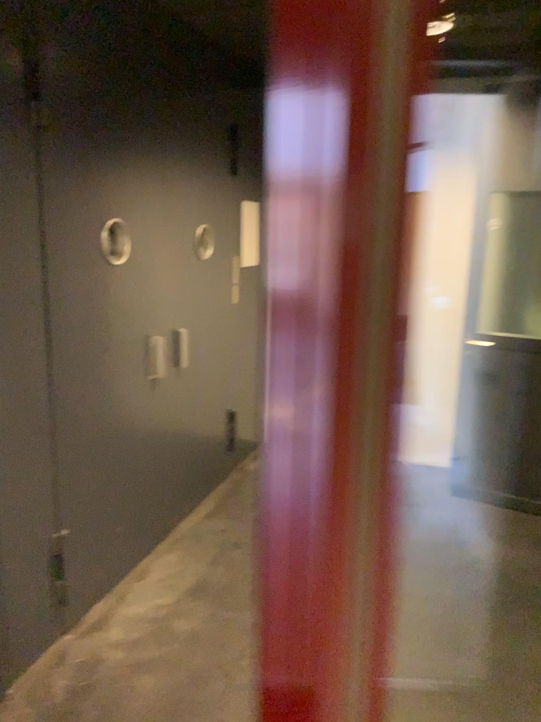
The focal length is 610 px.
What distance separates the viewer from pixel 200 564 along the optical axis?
2979 mm

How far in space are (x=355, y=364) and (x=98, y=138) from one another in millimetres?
2404

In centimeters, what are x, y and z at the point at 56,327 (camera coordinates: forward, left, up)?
(227, 80, 10)

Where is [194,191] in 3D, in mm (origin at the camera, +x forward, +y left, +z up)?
(3314, 411, 882)

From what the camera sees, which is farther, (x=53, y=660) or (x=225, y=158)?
(x=225, y=158)

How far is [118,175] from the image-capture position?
2588mm

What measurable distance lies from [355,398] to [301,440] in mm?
35

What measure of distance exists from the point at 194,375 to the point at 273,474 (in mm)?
3231

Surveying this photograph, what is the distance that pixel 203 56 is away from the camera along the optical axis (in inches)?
129

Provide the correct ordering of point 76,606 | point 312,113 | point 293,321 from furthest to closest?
point 76,606, point 293,321, point 312,113

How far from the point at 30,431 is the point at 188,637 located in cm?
104

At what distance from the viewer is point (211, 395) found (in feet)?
12.4

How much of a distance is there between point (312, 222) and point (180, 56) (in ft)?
10.1

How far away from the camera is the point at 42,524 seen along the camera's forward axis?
7.50 feet

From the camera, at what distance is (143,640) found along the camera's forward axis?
94.9 inches

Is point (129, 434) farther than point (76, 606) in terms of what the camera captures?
Yes

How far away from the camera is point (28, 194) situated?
2074 millimetres

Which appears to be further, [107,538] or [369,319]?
[107,538]

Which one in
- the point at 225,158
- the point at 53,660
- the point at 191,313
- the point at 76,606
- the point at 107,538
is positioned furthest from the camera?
the point at 225,158

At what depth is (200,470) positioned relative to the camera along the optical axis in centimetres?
370

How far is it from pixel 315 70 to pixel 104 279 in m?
2.40

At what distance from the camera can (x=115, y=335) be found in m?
2.67

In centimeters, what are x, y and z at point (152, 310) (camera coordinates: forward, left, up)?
(297, 58, 21)
